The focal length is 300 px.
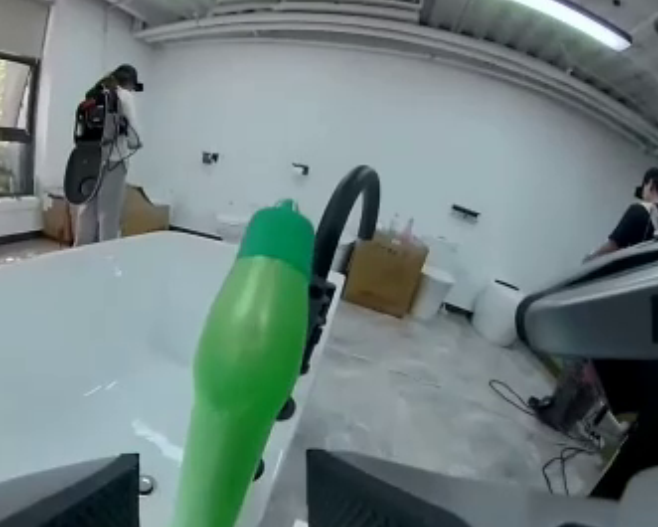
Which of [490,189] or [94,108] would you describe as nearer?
[94,108]

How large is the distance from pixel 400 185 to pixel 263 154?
4.876 ft

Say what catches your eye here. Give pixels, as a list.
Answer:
- green cleaner bottle [241, 384]

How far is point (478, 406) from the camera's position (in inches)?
65.96

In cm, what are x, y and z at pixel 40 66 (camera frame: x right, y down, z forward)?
(-255.7, -214.6, 183.6)

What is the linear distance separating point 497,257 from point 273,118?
276.6cm

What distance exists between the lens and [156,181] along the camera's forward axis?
341.1cm

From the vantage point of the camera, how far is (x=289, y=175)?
3.29 meters

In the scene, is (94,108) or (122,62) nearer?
(94,108)

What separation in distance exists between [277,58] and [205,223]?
2.07 meters

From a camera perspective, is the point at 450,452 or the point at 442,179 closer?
the point at 450,452

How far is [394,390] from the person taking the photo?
5.124 feet

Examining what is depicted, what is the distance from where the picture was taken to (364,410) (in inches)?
51.67

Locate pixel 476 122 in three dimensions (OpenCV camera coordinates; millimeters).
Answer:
(1535, -1420, 3047)

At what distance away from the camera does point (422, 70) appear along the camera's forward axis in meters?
3.00

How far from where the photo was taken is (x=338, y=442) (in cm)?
105.0

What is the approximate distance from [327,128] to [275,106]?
0.61 metres

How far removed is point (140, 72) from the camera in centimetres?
297.8
